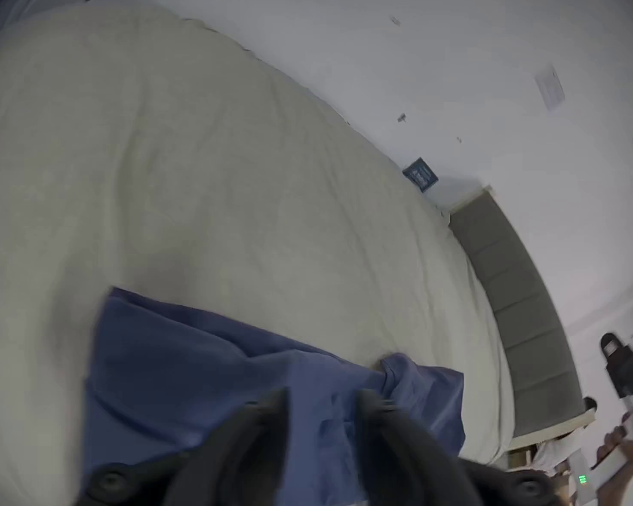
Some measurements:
### in the picture how much farther away pixel <356, 249> is than pixel <278, 326>
I need it in inches.
6.7

### in the picture how much farther away pixel <275, 225> is than pixel <318, 343>
I need it in inches.
1.7

### in the picture how much farther away pixel <426, 111> is than pixel <336, 222>
I need it in inches.
21.2

